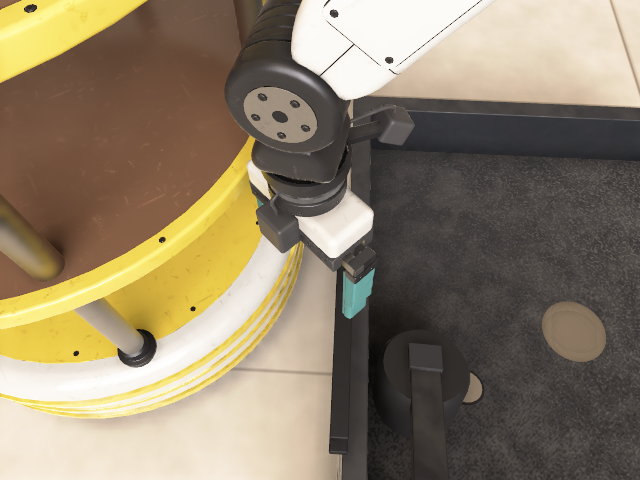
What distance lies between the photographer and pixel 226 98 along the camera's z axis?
0.30m

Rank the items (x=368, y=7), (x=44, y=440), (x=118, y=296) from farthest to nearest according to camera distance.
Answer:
(x=44, y=440) → (x=118, y=296) → (x=368, y=7)

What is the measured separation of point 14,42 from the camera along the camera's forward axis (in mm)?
237

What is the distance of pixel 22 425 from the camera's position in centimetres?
78.9

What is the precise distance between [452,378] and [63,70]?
0.55m

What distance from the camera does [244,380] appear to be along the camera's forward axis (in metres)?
0.82

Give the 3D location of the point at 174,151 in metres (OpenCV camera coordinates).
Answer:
(-0.138, -0.084, 0.485)

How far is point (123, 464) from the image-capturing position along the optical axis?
76.3cm

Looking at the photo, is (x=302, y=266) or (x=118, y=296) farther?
(x=302, y=266)

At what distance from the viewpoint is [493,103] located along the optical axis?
31.81 inches

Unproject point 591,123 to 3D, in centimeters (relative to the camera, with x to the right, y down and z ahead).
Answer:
(42.6, -18.3, 80.3)

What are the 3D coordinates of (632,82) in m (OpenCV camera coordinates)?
(0.689, -0.347, 1.128)

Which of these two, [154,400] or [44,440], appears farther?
[44,440]

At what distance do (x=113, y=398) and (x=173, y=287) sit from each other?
0.15 meters

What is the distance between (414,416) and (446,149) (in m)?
0.48

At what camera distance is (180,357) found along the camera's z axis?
2.123ft

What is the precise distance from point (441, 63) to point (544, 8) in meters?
0.33

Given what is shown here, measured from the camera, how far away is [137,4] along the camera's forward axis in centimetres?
27.1

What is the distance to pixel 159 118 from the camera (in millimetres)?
504

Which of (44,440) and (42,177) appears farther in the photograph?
(44,440)

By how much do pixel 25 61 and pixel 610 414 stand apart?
75.5 cm

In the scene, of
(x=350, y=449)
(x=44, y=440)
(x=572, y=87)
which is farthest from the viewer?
(x=572, y=87)

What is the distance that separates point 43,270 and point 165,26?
309 millimetres
